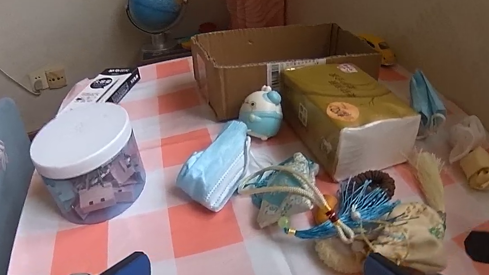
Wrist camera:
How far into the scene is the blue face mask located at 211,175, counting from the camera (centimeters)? ~27.4 cm
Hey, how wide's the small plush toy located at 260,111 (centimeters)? ~4.3 cm
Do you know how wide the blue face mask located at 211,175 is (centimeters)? ~4.1 cm
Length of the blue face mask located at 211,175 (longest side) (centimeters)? ~8.2 cm
